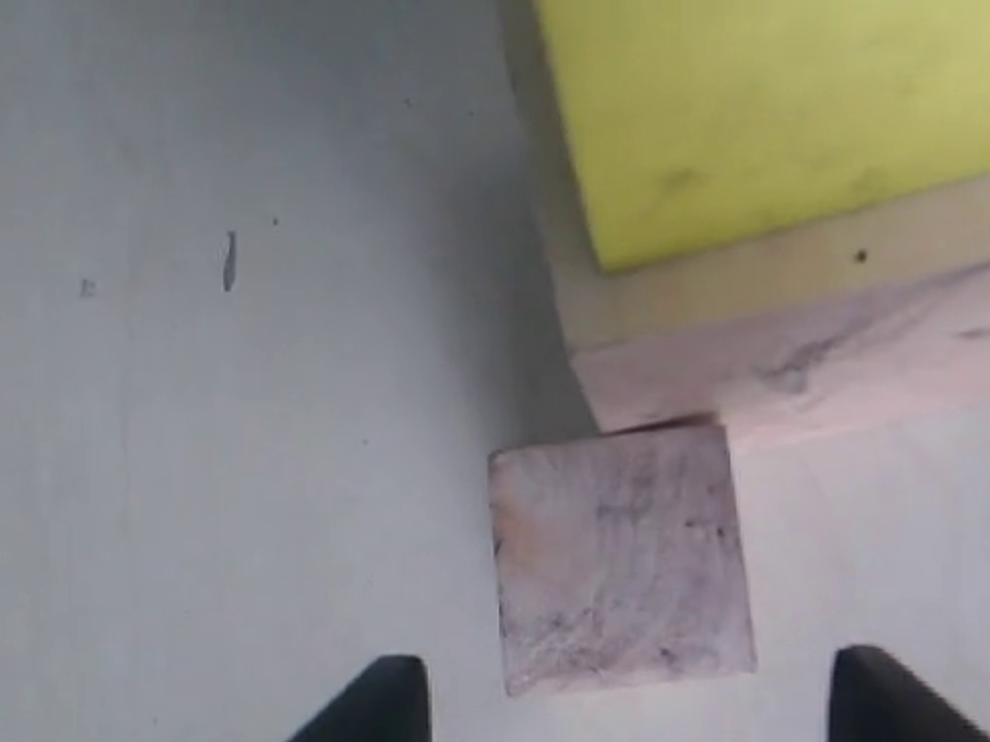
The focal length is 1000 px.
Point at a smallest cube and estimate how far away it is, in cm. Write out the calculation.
Position in the image: (617, 542)
Edge pixels: (604, 438), (631, 683)
Size in pixels = sqrt((631 - 604)**2 + (683 - 438)**2) = 246 px
Real size ~ 3.8 cm
Depth = focal length * real size / size in pixels = 1000 * 3.8 / 246 = 15.4 cm
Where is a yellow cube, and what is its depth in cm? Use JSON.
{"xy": [727, 120], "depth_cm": 9.6}
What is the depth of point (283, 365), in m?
0.212
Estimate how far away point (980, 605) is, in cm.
18.6
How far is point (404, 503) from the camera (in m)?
0.202
